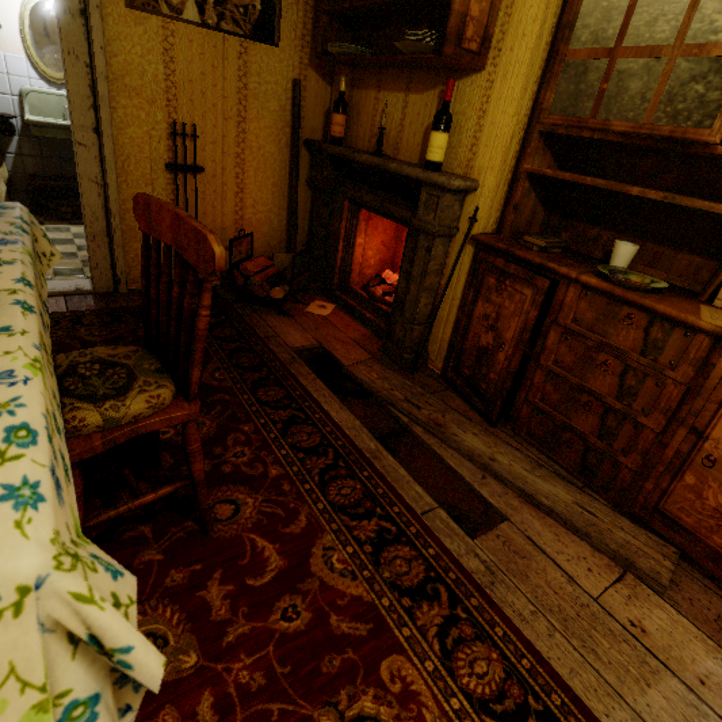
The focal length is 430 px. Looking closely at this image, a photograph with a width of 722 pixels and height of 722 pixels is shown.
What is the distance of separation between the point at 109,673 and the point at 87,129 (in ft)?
10.2

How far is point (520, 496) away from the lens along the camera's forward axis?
204 cm

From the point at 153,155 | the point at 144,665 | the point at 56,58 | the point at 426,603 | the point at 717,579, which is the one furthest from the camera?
the point at 56,58

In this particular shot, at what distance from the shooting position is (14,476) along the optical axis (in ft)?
2.15

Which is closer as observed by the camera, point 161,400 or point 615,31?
point 161,400

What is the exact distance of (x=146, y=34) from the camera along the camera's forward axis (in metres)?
2.63

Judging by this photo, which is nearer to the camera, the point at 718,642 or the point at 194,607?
the point at 194,607

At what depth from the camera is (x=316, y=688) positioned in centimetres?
125

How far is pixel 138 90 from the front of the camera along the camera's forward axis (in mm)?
2745

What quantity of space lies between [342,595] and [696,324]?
5.39 ft

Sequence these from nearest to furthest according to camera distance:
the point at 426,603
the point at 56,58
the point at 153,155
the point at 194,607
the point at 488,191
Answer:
the point at 194,607 → the point at 426,603 → the point at 488,191 → the point at 153,155 → the point at 56,58

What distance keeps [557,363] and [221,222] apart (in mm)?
2710

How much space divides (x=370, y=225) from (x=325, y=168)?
0.57m

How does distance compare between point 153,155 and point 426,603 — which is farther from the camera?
point 153,155

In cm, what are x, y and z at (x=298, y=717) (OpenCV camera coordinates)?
(-16, 94, 118)

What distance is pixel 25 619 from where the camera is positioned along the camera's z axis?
21.8 inches

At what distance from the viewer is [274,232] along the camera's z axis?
12.3ft

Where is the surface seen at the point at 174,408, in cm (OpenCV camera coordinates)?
(-56, 14, 132)

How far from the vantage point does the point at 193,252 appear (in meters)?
1.17

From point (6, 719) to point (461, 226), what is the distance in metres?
2.58

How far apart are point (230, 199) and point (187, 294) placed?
249 cm

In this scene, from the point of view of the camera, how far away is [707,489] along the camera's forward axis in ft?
5.71

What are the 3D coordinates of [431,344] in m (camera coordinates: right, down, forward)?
(0.48, -0.12, 2.95)
